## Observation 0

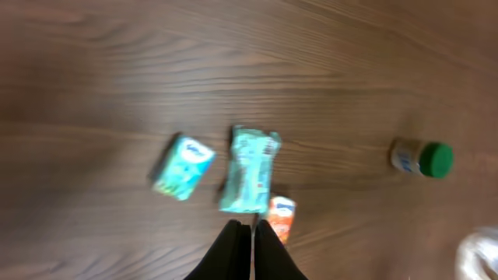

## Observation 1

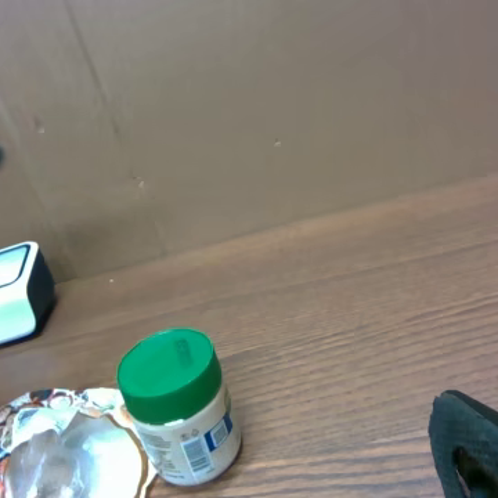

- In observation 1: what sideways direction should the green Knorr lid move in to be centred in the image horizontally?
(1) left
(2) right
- (2) right
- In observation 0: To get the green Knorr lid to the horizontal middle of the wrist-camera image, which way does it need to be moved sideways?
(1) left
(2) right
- (1) left
